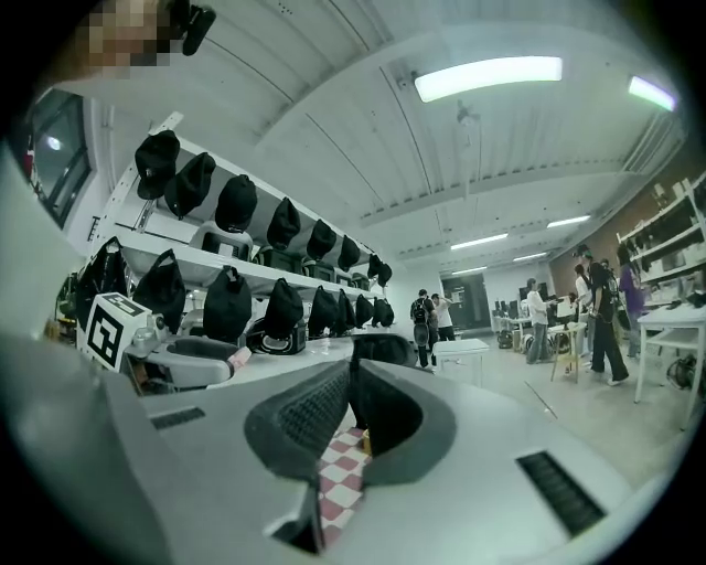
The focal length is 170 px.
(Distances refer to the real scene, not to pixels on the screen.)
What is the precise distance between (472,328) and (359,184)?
4438mm

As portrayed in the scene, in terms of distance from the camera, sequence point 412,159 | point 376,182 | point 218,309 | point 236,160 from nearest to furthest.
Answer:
point 218,309 < point 236,160 < point 412,159 < point 376,182

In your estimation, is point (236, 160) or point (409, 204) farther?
point (409, 204)

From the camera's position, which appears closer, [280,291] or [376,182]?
[280,291]

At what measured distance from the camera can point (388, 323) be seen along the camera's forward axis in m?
1.54

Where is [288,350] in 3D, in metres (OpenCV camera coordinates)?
(-0.375, 0.407, 0.878)

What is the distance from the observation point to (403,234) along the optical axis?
3300mm

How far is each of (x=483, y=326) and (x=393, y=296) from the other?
2635 millimetres

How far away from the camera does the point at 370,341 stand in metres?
0.69

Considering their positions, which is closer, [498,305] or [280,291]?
[280,291]

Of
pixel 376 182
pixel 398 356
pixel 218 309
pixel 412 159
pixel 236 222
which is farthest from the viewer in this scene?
pixel 376 182

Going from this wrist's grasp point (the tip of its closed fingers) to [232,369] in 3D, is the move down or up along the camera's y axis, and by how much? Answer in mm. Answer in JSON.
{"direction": "down", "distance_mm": 47}

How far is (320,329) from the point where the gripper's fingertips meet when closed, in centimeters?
75.5

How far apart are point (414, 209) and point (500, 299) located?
12.126 ft

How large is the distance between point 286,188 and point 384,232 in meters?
1.99

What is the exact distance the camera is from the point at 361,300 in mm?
1210

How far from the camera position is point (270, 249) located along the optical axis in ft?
2.75

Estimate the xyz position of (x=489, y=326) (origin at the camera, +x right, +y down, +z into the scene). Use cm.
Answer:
(363.6, 124.0, 362.9)

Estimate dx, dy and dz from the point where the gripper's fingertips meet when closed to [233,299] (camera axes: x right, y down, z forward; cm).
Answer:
(-35.7, 0.7, 33.0)

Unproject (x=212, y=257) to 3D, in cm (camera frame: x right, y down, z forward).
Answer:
(-47.7, -7.5, 45.9)

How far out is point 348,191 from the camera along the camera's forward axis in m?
2.10

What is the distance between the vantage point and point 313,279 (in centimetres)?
87.5

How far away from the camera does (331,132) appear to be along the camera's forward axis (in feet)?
4.15

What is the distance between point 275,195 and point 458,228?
137.83 inches

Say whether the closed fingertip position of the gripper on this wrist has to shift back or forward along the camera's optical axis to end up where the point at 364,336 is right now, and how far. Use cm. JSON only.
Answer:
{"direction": "forward", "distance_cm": 60.7}

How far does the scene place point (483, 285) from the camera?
3.80 metres

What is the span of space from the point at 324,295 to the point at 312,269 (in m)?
0.32
